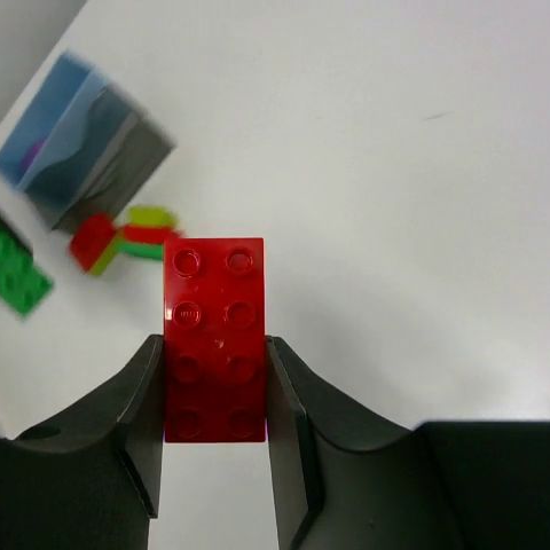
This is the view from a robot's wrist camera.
How wide does the red lego at (212, 275) measure, in centimetres? Format: JSON -> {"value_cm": 3.0}
How long is the red lego at (212, 275), in centimetres? Format: JSON -> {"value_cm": 6.3}
camera to the red lego at (212, 275) distance pls
[centimetres] Format: JSON -> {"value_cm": 13.9}
